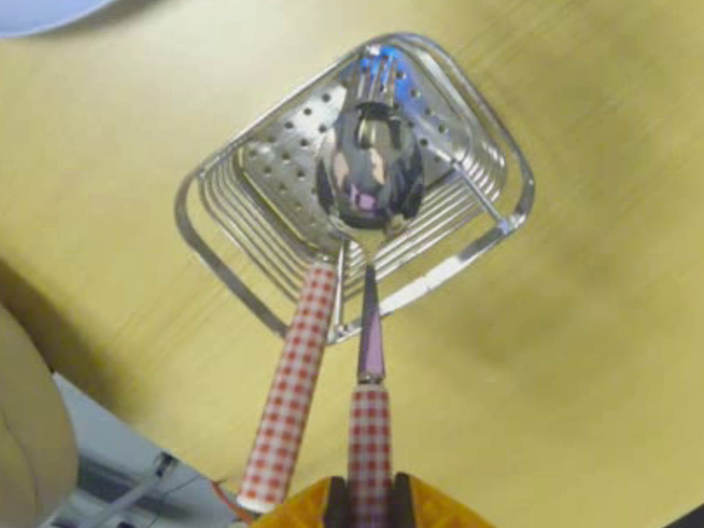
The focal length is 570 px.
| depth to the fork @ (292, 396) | 15.8 cm |
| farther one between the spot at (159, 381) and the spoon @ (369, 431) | The spot at (159, 381) |
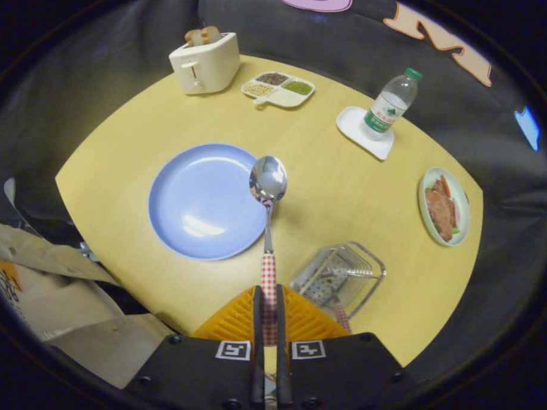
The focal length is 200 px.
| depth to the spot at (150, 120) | 38.5 cm |
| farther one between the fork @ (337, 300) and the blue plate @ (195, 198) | The blue plate |
